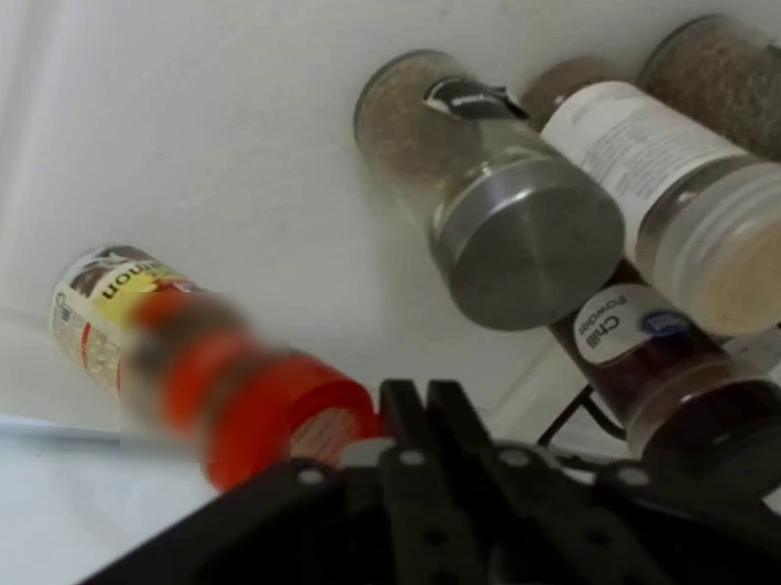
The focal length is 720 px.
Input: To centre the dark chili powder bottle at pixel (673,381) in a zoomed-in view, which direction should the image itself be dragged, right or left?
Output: left
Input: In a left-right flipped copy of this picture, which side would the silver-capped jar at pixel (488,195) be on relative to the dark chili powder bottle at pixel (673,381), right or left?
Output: right
